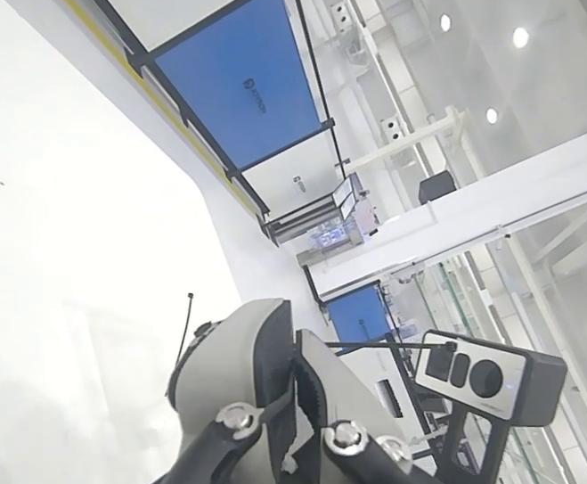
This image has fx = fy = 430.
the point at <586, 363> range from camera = 4.08m
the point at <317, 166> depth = 3.82m
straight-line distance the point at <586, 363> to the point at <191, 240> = 4.90m
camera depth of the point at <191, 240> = 0.60m
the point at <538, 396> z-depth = 0.17m
